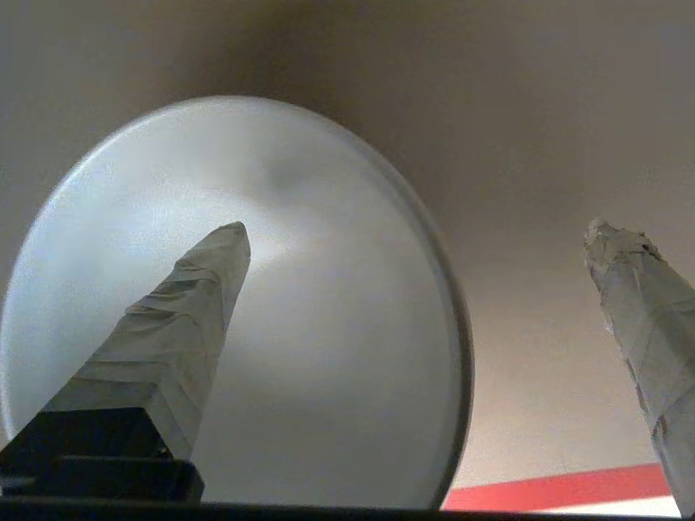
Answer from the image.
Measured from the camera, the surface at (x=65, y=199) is 5.1 in away.
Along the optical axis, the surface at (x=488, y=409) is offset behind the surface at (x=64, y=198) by 0.8 in.
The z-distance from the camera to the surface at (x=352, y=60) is 6.9 in.
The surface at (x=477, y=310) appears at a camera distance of 6.1 in.
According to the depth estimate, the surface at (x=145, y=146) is 5.0 in from the camera.
